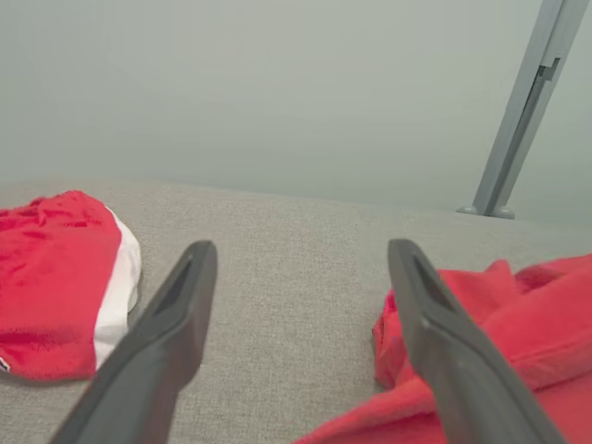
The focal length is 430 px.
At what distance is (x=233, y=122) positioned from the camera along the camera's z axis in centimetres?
70.0

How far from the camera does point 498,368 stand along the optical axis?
6.9 cm

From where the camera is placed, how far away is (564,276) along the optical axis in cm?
23.4

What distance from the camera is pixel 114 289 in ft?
0.835

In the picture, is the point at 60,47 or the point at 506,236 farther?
the point at 60,47

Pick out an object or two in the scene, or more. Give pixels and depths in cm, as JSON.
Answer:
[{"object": "garment", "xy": [542, 326], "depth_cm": 20.4}]

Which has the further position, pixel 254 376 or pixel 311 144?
pixel 311 144

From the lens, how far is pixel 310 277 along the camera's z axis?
321 mm

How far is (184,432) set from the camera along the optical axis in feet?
0.694

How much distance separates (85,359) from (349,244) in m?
0.218

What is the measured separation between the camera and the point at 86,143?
725mm

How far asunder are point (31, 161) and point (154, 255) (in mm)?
549

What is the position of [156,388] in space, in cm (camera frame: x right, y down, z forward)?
(-2.2, 2.7, 7.0)

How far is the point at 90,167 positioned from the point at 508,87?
0.691 metres

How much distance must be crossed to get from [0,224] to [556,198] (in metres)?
0.817

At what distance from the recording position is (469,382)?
67mm

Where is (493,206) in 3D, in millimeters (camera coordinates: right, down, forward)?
(360, -27, 778)
